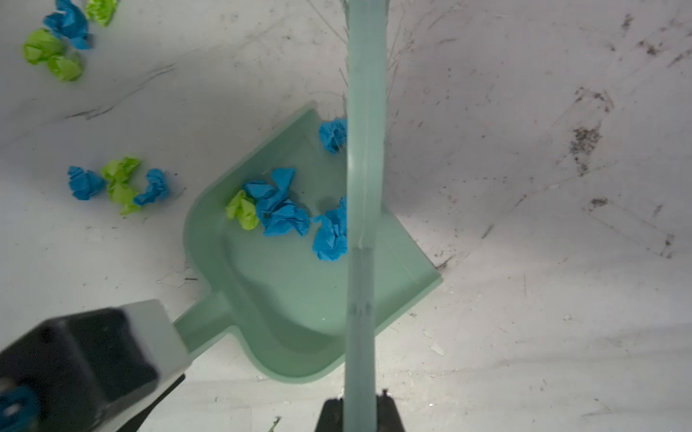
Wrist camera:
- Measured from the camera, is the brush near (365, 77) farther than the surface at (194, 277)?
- no
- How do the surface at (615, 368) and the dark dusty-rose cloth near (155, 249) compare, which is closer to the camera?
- I can't find the dark dusty-rose cloth in this picture.
